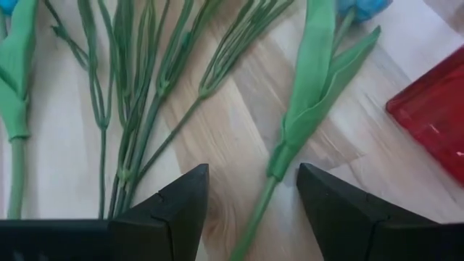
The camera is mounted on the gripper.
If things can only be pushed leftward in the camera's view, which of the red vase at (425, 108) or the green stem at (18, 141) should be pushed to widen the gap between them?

The green stem

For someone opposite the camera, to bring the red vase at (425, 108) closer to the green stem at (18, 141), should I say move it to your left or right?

Right

